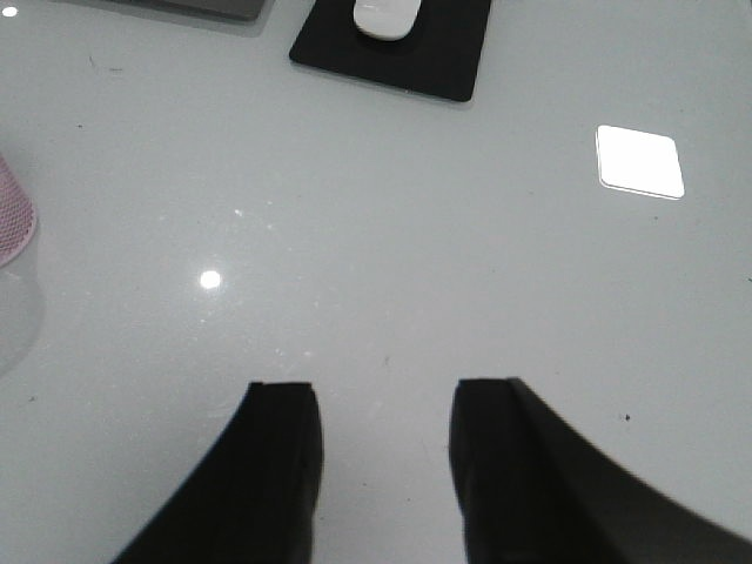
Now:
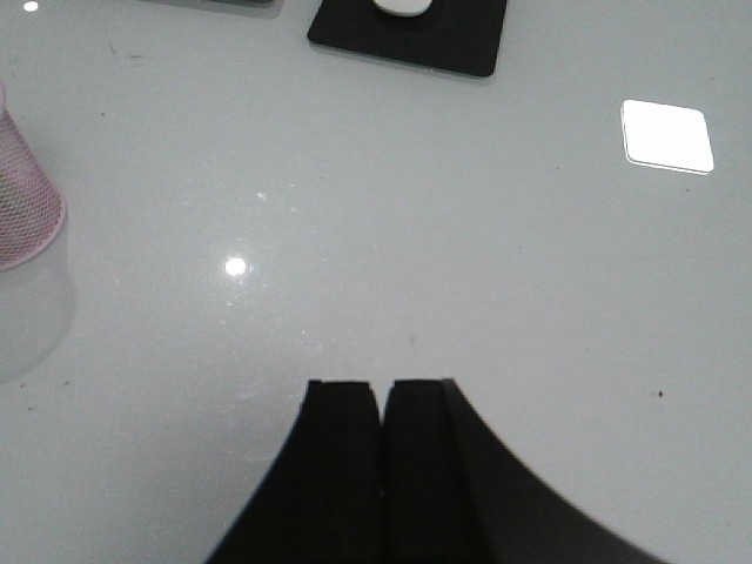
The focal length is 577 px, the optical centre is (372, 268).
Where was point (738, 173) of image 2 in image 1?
[707, 200]
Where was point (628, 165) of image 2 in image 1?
[600, 188]
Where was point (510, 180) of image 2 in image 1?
[486, 202]
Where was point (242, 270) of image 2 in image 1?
[217, 287]
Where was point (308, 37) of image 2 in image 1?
[290, 56]
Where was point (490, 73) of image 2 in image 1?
[468, 98]
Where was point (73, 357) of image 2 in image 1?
[39, 372]
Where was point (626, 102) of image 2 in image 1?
[601, 128]
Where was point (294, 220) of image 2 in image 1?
[271, 236]
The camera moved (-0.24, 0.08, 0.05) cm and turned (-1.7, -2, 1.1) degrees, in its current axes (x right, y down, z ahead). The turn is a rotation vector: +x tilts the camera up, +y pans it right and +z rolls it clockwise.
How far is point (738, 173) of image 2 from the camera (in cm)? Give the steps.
In image 1: (707, 200)
Lens distortion: small
With the camera's turn undone = (707, 200) rotated by (1.7, 2, -1.1) degrees = (734, 174)
Disparity in x = 734 − 738 = -4 px, too small to triangulate
Depth by eye ≈ 45.0 cm
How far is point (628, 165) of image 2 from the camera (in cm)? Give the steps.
In image 1: (600, 188)
Lens distortion: small
With the camera's turn undone = (600, 188) rotated by (1.7, 2, -1.1) degrees = (623, 165)
Disparity in x = 623 − 628 = -5 px, too small to triangulate
Depth by eye ≈ 44.7 cm
